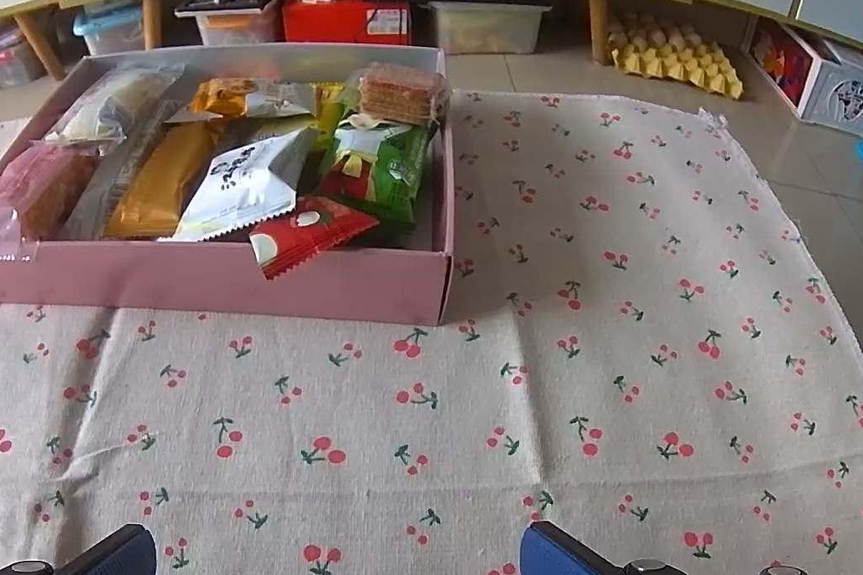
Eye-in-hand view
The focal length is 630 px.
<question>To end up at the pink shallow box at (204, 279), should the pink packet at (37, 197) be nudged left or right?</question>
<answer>right</answer>
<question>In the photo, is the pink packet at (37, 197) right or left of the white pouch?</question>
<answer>left</answer>
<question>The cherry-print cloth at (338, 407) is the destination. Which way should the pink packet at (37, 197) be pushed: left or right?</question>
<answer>right</answer>
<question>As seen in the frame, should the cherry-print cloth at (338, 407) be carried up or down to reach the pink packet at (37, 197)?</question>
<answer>up</answer>
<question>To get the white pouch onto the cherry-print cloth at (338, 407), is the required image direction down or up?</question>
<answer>down</answer>
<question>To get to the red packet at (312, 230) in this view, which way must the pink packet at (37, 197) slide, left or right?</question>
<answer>right</answer>
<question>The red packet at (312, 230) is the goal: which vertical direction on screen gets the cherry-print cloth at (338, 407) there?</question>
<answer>up</answer>
